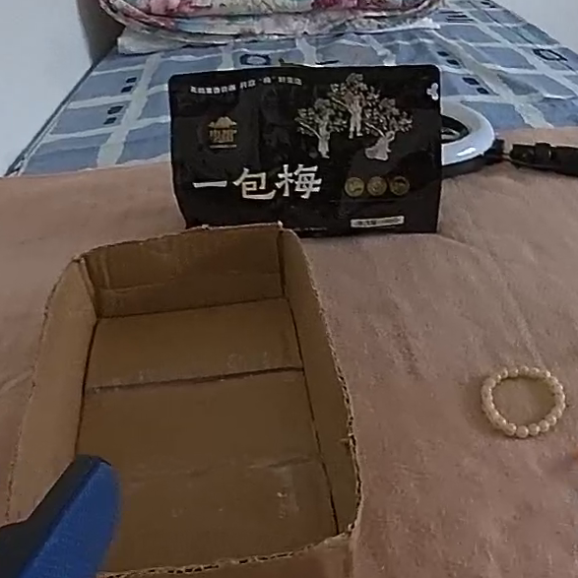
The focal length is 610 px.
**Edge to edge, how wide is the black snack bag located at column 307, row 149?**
Around 14.6 cm.

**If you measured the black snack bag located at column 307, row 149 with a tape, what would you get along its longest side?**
Around 23.5 cm.

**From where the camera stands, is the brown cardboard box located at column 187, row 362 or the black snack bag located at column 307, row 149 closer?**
The brown cardboard box.

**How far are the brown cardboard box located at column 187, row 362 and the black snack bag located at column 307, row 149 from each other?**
Around 21.6 cm.

